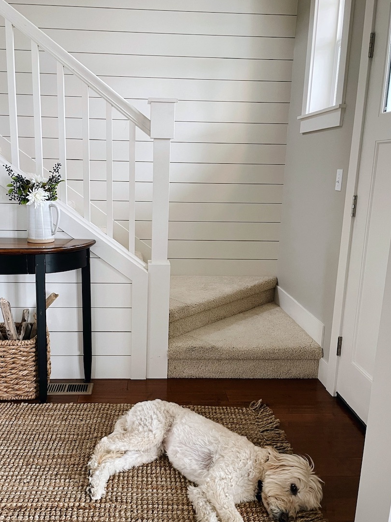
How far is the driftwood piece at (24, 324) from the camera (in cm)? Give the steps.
Edges: (25, 308), (23, 339)
Real span ≈ 16.5 cm
Span in the image = √((25 − 23)² + (339 − 308)²) = 31 px
Focal length ≈ 500 px
Depth = focal length × real span / span in the image = 500 × 16.5 / 31 = 266.1 cm
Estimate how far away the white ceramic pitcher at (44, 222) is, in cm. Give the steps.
Edges: (44, 201), (44, 243)
Real span ≈ 21.2 cm
Span in the image = 243 − 201 = 42 px
Depth = focal length × real span / span in the image = 500 × 21.2 / 42 = 252.4 cm
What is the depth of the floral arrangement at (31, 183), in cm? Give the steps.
Edges: (7, 184), (59, 184)
Real span ≈ 25.7 cm
Span in the image = 59 − 7 = 52 px
Depth = focal length × real span / span in the image = 500 × 25.7 / 52 = 247.1 cm
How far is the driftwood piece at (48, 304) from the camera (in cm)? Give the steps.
Edges: (55, 293), (29, 338)
Real span ≈ 27.9 cm
Span in the image = √((55 − 29)² + (338 − 293)²) = 52 px
Depth = focal length × real span / span in the image = 500 × 27.9 / 52 = 268.3 cm
